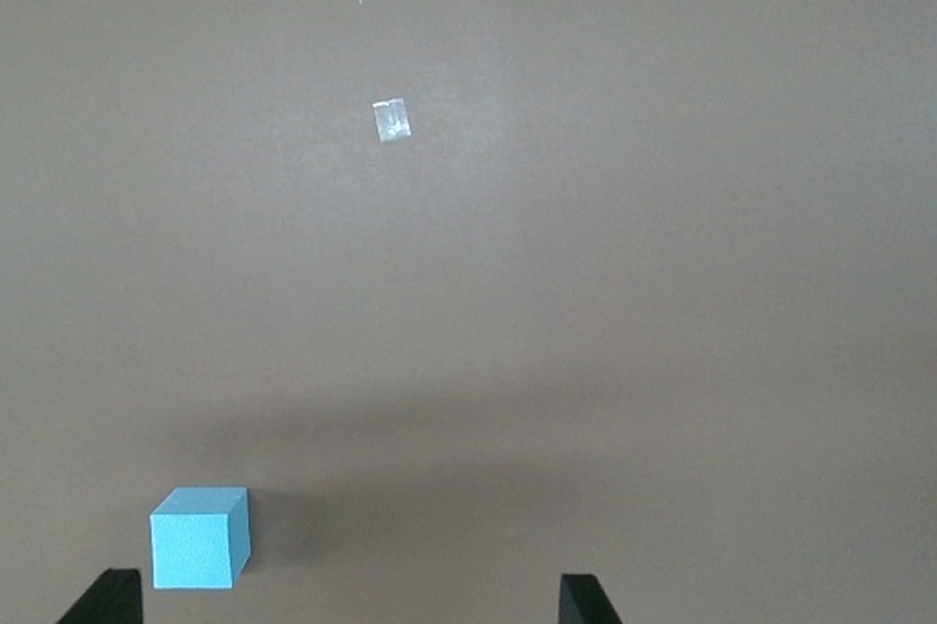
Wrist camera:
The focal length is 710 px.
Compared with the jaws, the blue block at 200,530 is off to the left.
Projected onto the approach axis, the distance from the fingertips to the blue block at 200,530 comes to 14.0 inches.
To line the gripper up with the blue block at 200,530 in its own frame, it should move 5.5 inches to the left and 5.0 inches down.
